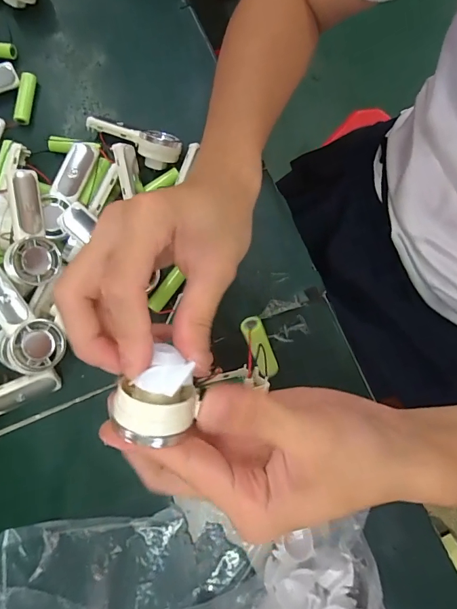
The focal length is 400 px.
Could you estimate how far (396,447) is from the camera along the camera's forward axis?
0.698ft

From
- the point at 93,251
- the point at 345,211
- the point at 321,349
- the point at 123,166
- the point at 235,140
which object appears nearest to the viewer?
the point at 93,251

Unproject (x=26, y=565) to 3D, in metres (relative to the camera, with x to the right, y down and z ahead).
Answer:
(-0.159, 0.200, 0.345)

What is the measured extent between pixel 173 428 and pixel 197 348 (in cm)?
3.7

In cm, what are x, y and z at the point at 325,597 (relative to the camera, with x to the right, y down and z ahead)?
(6.8, 20.3, 32.3)

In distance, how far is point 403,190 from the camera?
0.407 m

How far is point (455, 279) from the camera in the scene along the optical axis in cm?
40.2

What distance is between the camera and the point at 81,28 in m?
0.398

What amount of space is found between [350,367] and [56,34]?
0.441 m

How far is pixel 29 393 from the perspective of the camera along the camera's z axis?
337 mm

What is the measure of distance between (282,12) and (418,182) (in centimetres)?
20.8

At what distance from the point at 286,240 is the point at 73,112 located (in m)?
0.245

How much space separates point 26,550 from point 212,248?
299mm

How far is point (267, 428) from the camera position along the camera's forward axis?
7.38 inches

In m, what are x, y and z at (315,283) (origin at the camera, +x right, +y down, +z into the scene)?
(0.078, -0.022, 0.368)

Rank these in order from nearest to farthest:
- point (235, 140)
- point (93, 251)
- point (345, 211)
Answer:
point (93, 251) < point (235, 140) < point (345, 211)

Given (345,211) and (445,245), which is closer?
(445,245)

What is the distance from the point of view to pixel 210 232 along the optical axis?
0.685 feet

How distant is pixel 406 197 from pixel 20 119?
1.290ft

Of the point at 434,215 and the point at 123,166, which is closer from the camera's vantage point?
the point at 123,166

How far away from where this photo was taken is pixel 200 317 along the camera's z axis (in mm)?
209

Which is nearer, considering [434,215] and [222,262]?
[222,262]

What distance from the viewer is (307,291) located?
36.7 cm
